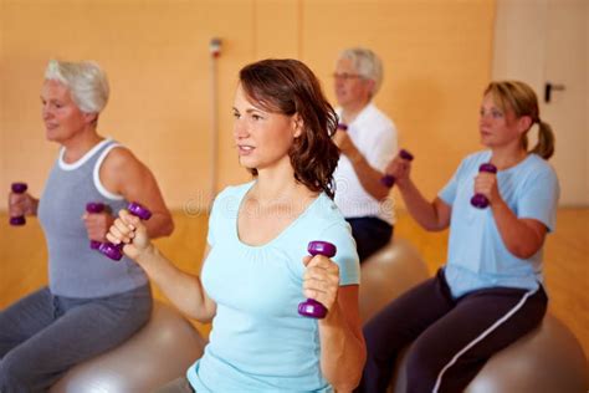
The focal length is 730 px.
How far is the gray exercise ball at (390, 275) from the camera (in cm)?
257.2
